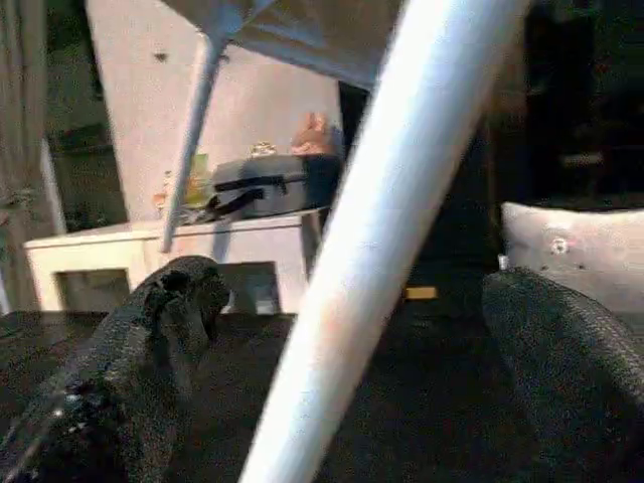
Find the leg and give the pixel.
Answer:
(373,252)

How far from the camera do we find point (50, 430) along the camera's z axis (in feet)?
0.18

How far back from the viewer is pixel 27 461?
53 millimetres

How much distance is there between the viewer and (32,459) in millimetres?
53

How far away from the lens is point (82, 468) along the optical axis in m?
0.06
